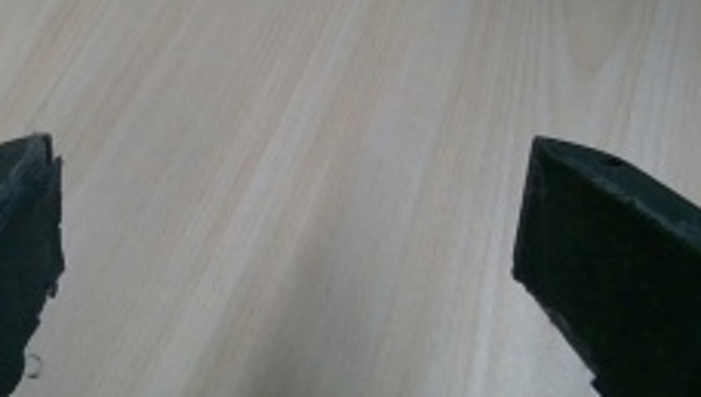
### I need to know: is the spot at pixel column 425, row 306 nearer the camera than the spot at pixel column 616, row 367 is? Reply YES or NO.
NO.

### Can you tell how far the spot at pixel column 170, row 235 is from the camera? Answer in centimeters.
16.2 cm.

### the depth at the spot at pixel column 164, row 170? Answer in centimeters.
16.9 cm.

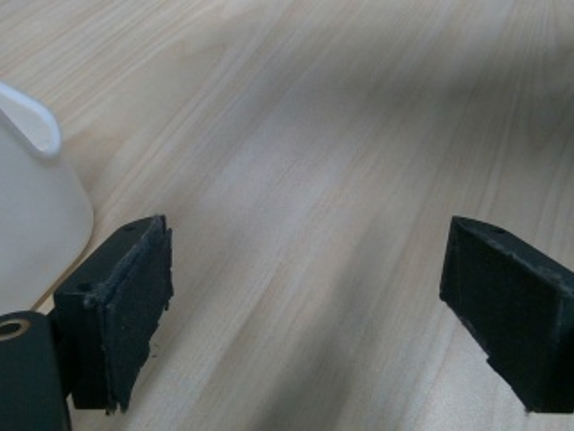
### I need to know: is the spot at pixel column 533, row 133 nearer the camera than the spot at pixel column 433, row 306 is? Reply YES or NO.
NO.

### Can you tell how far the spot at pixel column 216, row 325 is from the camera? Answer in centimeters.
14.0 cm.

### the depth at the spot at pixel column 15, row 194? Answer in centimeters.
9.8 cm.

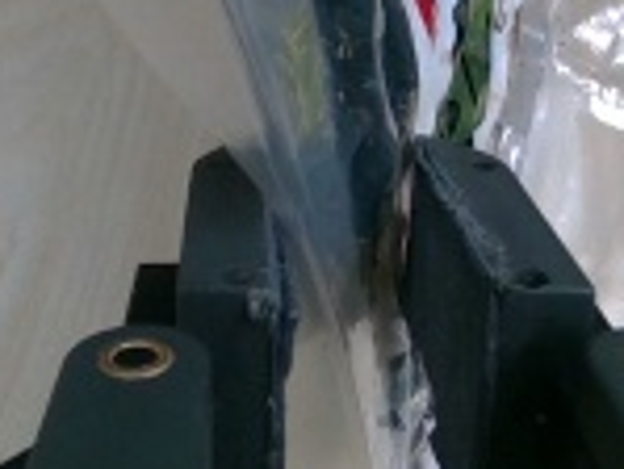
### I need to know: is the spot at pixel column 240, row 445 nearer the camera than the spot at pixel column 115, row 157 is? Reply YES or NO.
YES.

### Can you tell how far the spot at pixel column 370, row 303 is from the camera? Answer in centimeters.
11.1 cm.

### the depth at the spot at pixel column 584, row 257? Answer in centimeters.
21.4 cm.

